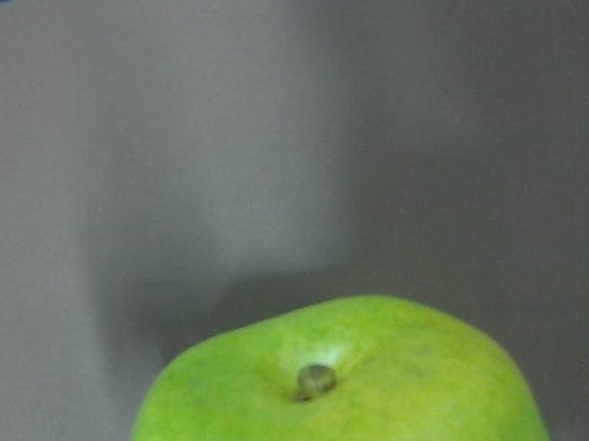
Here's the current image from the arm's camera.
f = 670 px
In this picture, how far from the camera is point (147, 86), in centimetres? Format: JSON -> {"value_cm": 16.8}
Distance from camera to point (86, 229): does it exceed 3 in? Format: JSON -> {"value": true}
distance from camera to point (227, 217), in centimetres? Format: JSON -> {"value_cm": 16.8}
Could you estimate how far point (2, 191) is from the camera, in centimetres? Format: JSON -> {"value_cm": 17.4}
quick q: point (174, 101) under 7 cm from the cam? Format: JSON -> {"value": false}
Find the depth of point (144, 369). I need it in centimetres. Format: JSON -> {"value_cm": 17.3}
